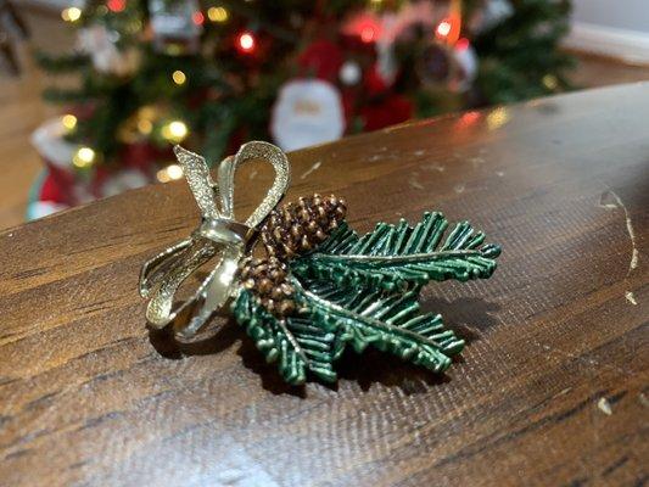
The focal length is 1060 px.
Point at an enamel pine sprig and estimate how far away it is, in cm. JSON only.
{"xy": [315, 274], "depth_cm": 15.6}
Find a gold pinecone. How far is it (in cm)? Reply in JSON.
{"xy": [302, 225], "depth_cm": 15.6}
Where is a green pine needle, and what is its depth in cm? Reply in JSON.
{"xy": [401, 255], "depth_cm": 15.5}
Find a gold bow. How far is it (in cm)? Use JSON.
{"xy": [208, 239], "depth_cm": 15.6}
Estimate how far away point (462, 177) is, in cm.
19.6
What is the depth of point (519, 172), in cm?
19.9
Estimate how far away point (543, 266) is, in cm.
16.9
